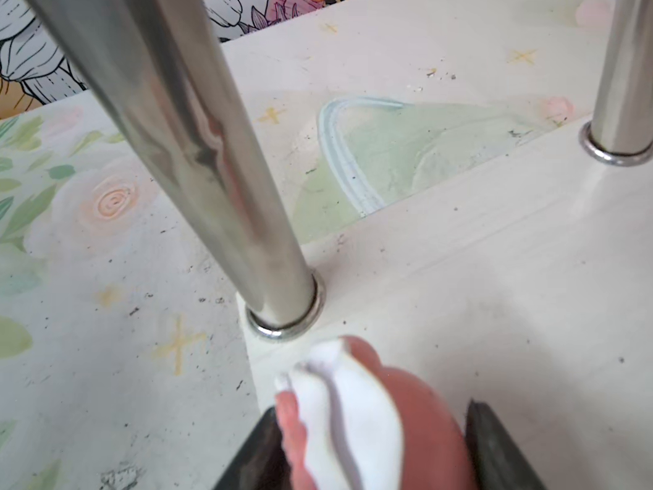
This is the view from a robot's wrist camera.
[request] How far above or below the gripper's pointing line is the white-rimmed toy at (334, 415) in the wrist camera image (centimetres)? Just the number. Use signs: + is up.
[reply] +1.9
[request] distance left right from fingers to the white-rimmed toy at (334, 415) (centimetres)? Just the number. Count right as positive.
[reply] -0.7
